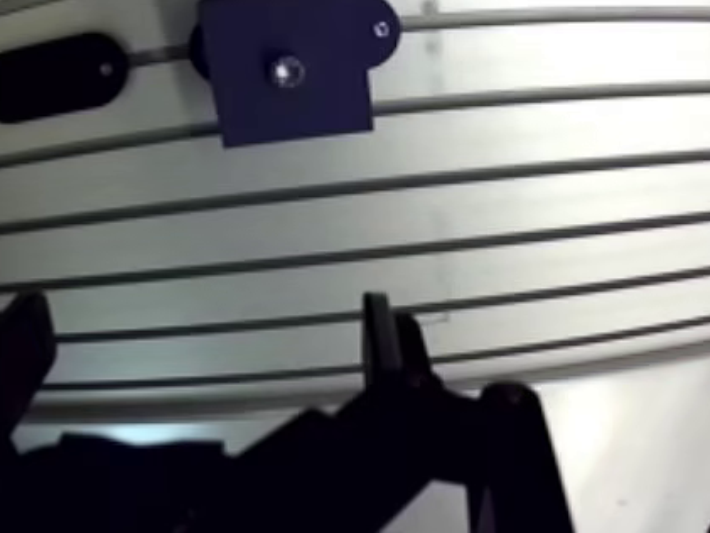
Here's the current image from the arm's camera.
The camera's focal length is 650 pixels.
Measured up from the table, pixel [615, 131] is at 0 cm.
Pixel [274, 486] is 31 cm above the table.
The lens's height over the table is 37 cm.
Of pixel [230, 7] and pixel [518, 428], pixel [518, 428] is higher.
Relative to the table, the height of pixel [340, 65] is 7 cm.
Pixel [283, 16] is 7 cm above the table.
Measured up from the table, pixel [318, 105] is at 7 cm.
